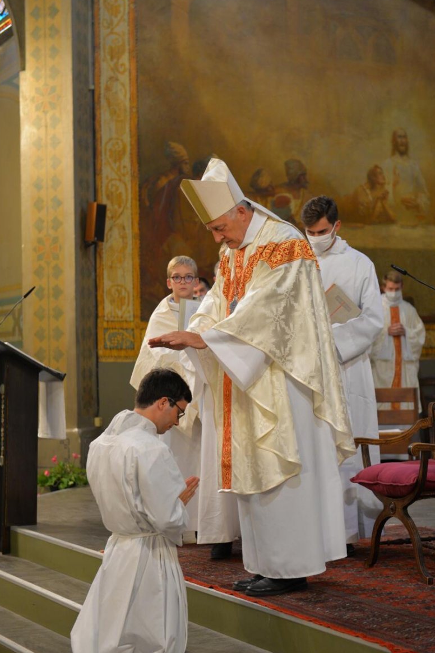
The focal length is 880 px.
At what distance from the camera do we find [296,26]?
10.4 m

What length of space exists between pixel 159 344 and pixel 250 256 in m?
0.61

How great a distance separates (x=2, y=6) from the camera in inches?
457

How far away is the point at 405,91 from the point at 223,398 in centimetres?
821

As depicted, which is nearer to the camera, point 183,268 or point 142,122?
point 183,268

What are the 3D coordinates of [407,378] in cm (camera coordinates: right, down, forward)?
(222, 61, 1025)

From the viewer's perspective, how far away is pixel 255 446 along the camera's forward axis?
144 inches

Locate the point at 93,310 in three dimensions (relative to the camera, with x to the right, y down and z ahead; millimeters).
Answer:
(-1288, -164, 9146)

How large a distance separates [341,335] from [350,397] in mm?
361

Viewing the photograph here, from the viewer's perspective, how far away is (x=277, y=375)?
3.66m

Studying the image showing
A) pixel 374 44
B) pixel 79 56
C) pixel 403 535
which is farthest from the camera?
pixel 374 44

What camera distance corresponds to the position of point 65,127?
9.06 m

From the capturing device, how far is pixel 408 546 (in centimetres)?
463

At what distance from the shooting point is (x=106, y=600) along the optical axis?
3.22m

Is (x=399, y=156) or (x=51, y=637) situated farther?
(x=399, y=156)

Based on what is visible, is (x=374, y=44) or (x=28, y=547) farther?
(x=374, y=44)

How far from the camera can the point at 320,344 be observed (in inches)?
147

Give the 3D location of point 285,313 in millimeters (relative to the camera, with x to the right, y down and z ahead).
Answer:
(285, -54, 3680)

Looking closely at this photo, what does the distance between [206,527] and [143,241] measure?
17.9ft

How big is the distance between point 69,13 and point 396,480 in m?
6.91

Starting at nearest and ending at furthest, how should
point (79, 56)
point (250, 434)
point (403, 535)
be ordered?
1. point (250, 434)
2. point (403, 535)
3. point (79, 56)

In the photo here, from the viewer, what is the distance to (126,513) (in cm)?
319

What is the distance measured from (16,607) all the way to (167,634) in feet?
6.15
